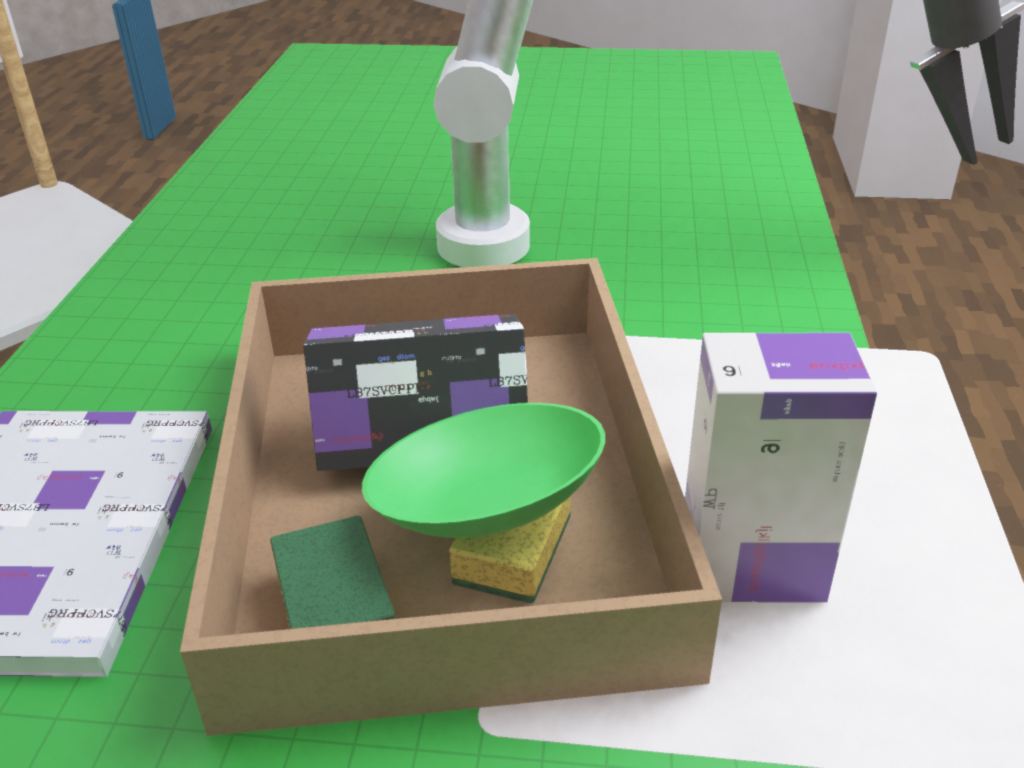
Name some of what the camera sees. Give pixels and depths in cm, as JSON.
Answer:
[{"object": "box", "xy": [776, 459], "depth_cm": 59.7}]

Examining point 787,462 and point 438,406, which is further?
point 438,406

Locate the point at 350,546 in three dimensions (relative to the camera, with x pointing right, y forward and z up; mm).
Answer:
(-105, 660, -105)

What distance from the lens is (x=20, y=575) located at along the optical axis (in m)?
0.676

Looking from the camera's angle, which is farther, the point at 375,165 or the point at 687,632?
the point at 375,165

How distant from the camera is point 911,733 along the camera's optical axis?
1.928ft

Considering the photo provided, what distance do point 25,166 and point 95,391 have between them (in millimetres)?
2397

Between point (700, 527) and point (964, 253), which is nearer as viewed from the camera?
point (700, 527)

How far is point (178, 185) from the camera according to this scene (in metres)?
1.214

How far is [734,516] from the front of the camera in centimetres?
62.5

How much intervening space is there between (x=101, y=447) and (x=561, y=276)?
40.2 centimetres

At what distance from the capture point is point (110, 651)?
2.086 feet

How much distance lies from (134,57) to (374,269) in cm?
226.9

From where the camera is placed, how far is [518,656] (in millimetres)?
584

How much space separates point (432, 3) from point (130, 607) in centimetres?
391.7

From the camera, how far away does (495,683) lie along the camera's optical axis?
1.954 ft

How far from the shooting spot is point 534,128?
4.390 ft

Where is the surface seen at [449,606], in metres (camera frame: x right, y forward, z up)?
(-0.041, 0.668, -0.146)
